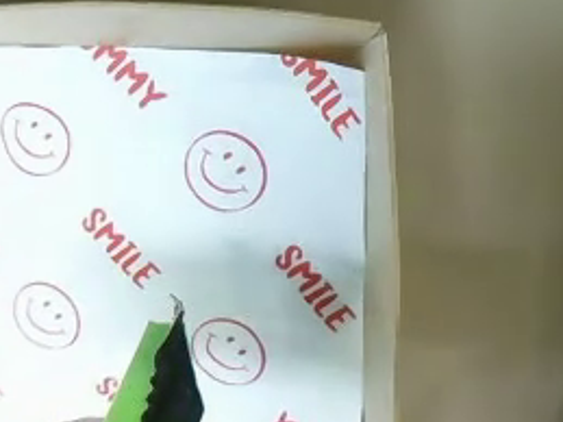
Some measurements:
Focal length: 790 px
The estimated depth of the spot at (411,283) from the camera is 0.163 m.
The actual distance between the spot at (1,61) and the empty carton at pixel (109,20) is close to 0.031 m.
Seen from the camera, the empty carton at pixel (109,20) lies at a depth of 0.150 m.
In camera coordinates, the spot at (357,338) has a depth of 0.169 m.
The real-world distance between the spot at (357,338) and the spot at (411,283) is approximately 0.017 m.
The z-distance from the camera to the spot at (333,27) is 0.142 m.
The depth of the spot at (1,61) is 0.163 m.
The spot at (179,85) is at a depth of 0.157 m.
